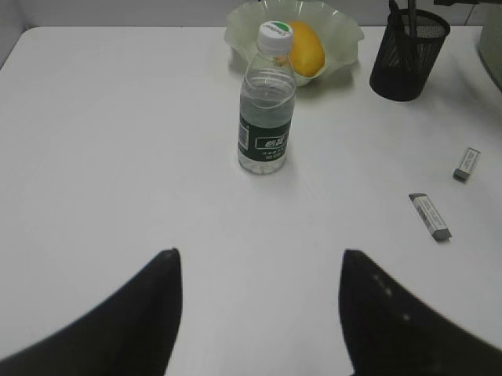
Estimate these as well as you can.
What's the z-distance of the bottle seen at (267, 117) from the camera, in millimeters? around 394 mm
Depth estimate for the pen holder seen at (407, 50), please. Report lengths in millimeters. around 512 mm
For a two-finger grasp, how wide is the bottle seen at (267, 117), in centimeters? around 6 cm
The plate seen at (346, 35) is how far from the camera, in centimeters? around 60 cm
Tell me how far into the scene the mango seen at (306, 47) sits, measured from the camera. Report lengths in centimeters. around 56 cm
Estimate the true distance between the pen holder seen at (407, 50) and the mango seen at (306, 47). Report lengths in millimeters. around 135 mm
